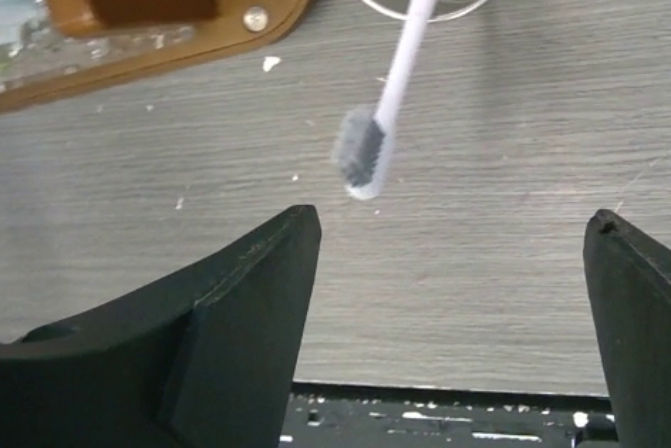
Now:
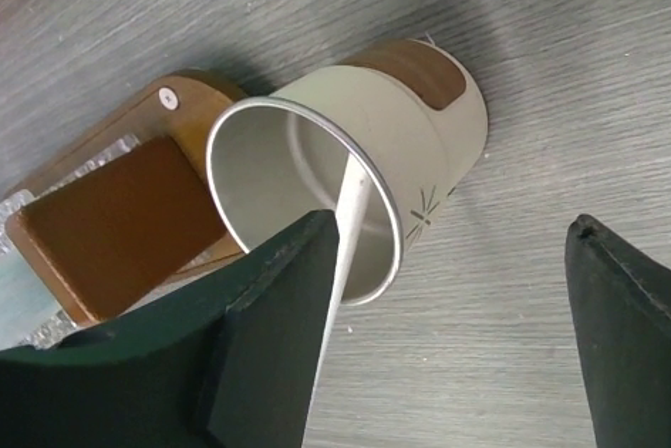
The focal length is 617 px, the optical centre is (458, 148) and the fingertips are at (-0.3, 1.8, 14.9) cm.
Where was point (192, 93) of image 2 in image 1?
out of view
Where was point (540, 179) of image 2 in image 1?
[570, 10]
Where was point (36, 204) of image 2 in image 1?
out of view
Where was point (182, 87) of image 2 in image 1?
out of view
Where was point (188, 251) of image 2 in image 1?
[188, 13]
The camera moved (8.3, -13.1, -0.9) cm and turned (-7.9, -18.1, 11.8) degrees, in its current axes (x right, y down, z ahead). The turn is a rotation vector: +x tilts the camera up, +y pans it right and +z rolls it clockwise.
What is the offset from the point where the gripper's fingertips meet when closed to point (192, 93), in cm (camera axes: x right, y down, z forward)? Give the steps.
Match in image 1: out of view, so can't triangulate
Depth by eye ≈ 28.5 cm
Right of the camera = (x - centre x) * depth / focal length = (192 - 458) * 28.5 / 617 = -12.3 cm
Down from the camera = (y - centre y) * depth / focal length = (93 - 148) * 28.5 / 617 = -2.5 cm
Offset = (right, down, depth) - fingertips = (-12.3, -2.5, 28.5) - (-0.3, 1.8, 14.9) = (-12.0, -4.3, 13.6) cm
Between the fingers? no
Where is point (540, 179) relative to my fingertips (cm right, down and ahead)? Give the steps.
Match in image 1: (570, 10)
Lens distortion: small
Corrected for the turn = (570, 10) rotated by (7.9, 18.1, -11.8) degrees = (754, -150)
Parallax in y = -150 - 179 = -329 px
Pixels from centre = -150 - 148 = -298 px
Depth = (focal length * move down - pixels from centre * move ahead) / parallax = (617 * (-13.1) - (-298) * (-0.9)) / (-329) = (-8082.7 - 268.2) / (-329) = -8350.9 / (-329) = 25.4 cm
Right of the camera = (x - centre x) * depth / focal length = (540 - 458) * 25.4 / 617 = 3.4 cm
Down from the camera = (y - centre y) * depth / focal length = (179 - 148) * 25.4 / 617 = 1.3 cm
Offset = (right, down, depth) - fingertips = (3.4, 1.3, 25.4) - (-0.3, 1.8, 14.9) = (3.7, -0.5, 10.5) cm
Between the fingers? no
